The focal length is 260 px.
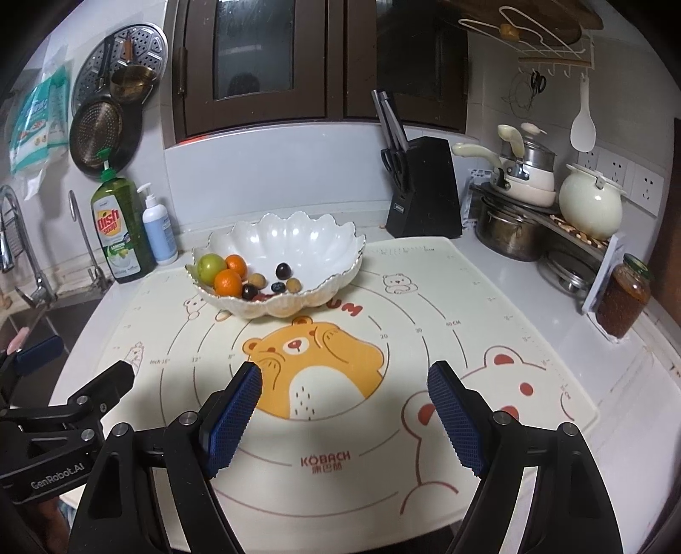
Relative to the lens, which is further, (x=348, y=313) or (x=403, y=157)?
(x=403, y=157)

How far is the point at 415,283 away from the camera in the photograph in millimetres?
428

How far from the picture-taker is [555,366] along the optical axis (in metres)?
0.266

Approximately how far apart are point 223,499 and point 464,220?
0.728 meters

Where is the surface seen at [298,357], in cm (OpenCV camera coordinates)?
(-5.4, 7.6, 30.1)

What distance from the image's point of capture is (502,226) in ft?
1.629

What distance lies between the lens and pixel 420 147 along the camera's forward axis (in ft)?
1.435

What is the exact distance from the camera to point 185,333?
0.326 metres

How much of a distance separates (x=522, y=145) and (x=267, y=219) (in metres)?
0.535

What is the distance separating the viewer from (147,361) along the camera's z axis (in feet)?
0.909

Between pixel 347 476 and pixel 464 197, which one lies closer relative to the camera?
pixel 347 476

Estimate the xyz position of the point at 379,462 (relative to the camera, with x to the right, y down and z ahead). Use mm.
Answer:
(31, 151, 199)

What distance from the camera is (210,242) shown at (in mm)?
424

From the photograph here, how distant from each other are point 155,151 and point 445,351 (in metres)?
0.663

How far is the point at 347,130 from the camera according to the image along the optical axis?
492 millimetres

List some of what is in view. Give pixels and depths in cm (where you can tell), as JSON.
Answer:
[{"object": "jar", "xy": [624, 294]}, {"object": "bear-print mat", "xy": [468, 324], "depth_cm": 34.6}, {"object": "white scalloped bowl", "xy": [324, 243], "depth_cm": 47.7}, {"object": "cream kettle", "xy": [590, 205]}, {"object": "green apple", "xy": [212, 265], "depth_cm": 35.0}, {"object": "knife block", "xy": [426, 192], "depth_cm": 49.1}]

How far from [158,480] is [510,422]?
0.289 m

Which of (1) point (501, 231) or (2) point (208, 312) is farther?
(1) point (501, 231)
